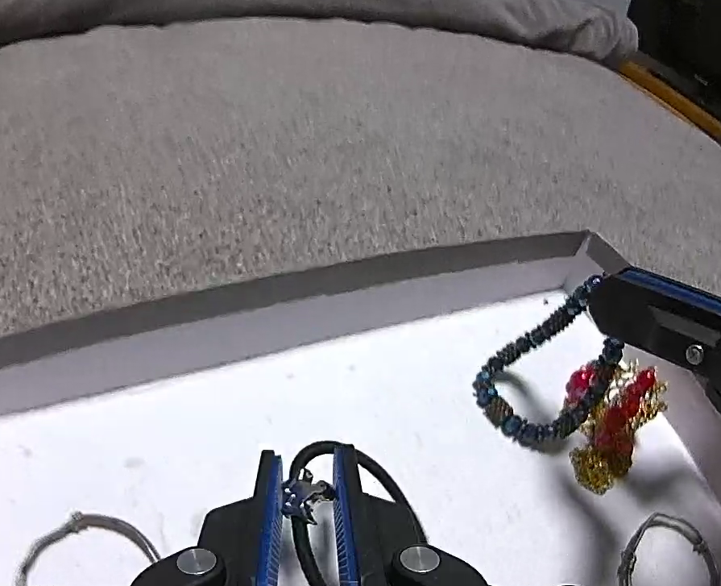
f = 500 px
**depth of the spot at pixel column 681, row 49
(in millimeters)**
1189 millimeters.

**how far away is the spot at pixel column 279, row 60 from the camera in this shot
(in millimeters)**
454 millimeters.

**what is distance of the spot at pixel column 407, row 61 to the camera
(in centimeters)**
51.3 centimeters.

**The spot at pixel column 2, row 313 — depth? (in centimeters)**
17.5 centimeters.

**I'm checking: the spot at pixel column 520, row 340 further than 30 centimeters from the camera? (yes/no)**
No.

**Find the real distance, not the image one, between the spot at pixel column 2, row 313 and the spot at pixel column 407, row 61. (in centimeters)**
47.8 centimeters.

